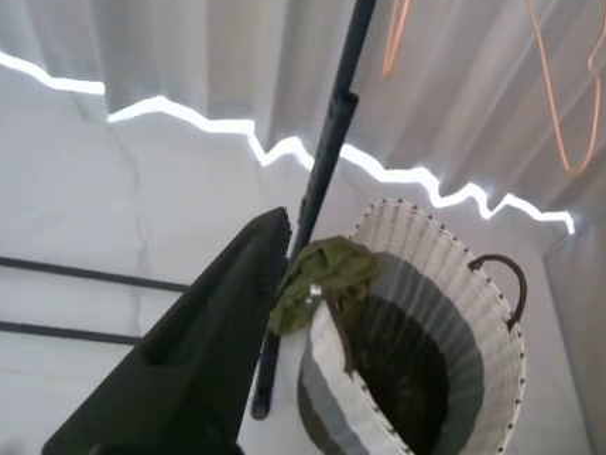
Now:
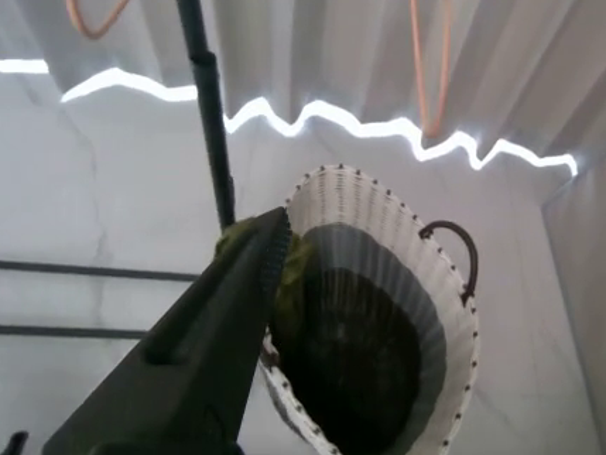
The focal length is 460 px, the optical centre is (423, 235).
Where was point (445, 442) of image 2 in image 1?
[500, 449]
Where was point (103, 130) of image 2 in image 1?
[148, 151]
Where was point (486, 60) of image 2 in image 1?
[508, 122]
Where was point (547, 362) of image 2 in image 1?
[550, 400]
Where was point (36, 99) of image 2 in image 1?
[86, 116]
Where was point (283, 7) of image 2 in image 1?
[339, 59]
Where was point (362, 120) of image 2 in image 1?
[386, 166]
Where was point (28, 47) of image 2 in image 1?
[91, 70]
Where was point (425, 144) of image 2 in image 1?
[443, 193]
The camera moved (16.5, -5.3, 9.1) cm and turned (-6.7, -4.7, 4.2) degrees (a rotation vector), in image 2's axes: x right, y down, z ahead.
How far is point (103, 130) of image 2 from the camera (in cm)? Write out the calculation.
Match in image 1: (148, 151)
Lens distortion: small
Without the rotation = (148, 151) rotated by (6.7, 4.7, -4.2) degrees = (184, 118)
Disparity in x = 184 − 103 = 81 px
Pixels from centre = 184 − 423 = -239 px
Depth = (focal length × move right − pixels from centre × move ahead) ÷ disparity = (460 × 16.5 − (-239) × 9.1) ÷ 81 = (7590 − (-2174.9)) ÷ 81 = 9764.9 ÷ 81 = 120.6 cm
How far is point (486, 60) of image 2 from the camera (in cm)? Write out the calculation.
Match in image 1: (508, 122)
Lens distortion: small
Without the rotation = (508, 122) rotated by (6.7, 4.7, -4.2) degrees = (541, 52)
Disparity in x = 541 − 486 = 55 px
Pixels from centre = 541 − 423 = 118 px
Depth = (focal length × move right − pixels from centre × move ahead) ÷ disparity = (460 × 16.5 − 118 × 9.1) ÷ 55 = (7590 − 1073.8) ÷ 55 = 6516.2 ÷ 55 = 118.5 cm
